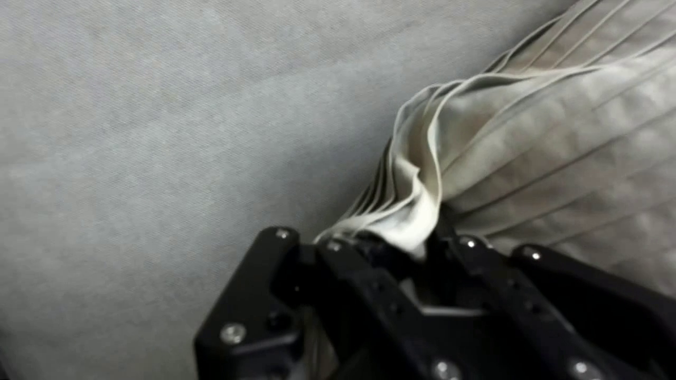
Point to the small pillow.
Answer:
(560, 159)

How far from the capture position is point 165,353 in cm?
26.2

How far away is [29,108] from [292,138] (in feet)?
0.519

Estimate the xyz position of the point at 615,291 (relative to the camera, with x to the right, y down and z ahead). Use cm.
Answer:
(7.2, 2.7, 10.2)

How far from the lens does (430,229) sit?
143 millimetres

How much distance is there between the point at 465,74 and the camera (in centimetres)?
26.6

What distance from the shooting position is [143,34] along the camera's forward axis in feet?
0.777

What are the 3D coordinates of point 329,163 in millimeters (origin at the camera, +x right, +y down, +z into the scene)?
(-7, -18, 262)

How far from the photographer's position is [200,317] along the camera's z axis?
26.2 cm

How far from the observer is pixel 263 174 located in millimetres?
257

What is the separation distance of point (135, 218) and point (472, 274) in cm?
21.9

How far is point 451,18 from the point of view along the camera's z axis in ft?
0.846

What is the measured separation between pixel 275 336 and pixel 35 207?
23.5cm

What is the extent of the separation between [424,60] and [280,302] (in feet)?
0.699

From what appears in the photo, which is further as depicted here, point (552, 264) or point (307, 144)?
point (307, 144)

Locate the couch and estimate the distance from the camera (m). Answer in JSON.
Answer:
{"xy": [159, 132], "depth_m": 0.245}

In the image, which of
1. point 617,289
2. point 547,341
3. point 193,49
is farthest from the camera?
point 193,49

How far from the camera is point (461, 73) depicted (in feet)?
0.872

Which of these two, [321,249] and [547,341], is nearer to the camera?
[547,341]
